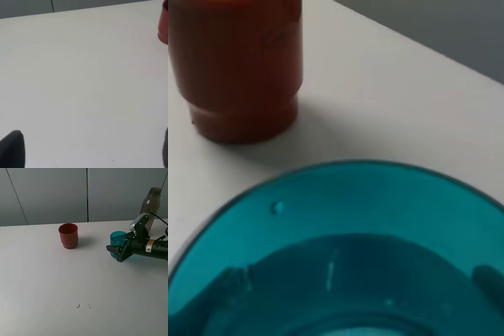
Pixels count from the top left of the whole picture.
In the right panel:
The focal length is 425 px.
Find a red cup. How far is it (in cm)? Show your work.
Position in the image: (234, 70)
Edges: (174, 72), (303, 72)
Span in pixels = 303 − 174 = 129 px
Real span ≈ 7.2 cm
Depth = focal length × real span / span in pixels = 425 × 7.2 / 129 = 23.7 cm
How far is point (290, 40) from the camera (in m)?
0.231
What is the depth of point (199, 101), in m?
0.241
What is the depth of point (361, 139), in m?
0.276
